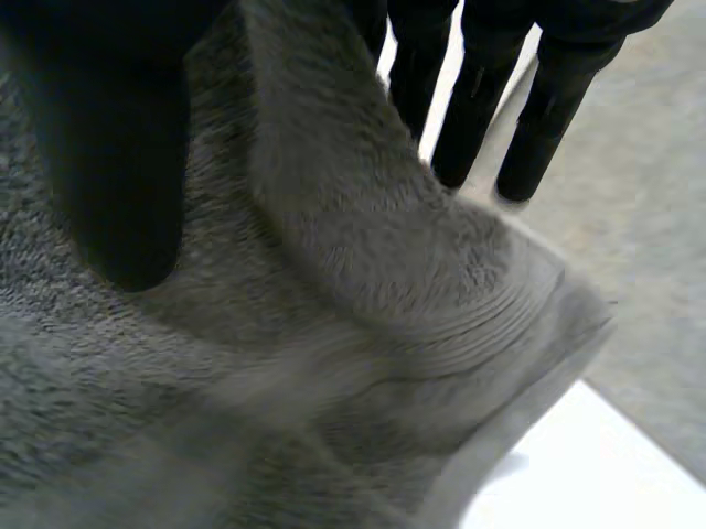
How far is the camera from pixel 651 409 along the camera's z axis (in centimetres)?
47.4

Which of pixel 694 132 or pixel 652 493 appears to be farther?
pixel 694 132

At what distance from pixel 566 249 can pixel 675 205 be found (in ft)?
0.444

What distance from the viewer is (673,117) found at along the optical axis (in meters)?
0.542

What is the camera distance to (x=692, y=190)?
503 mm

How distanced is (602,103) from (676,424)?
0.437m

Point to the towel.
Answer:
(332,331)

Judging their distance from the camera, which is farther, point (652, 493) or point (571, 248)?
point (571, 248)

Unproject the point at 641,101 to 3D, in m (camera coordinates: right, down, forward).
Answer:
(0.394, -0.215, 0.580)

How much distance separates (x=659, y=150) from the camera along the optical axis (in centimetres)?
54.4

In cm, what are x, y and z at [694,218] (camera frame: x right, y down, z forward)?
(39.6, -4.8, 49.3)

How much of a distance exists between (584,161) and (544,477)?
509 millimetres

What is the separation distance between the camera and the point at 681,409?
45.4 cm

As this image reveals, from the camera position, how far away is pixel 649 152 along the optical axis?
55.3 cm

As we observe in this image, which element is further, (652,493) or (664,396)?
(664,396)

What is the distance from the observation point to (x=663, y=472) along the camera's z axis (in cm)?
38.7

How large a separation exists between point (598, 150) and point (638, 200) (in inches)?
3.96

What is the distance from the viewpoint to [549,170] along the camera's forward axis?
66.2cm
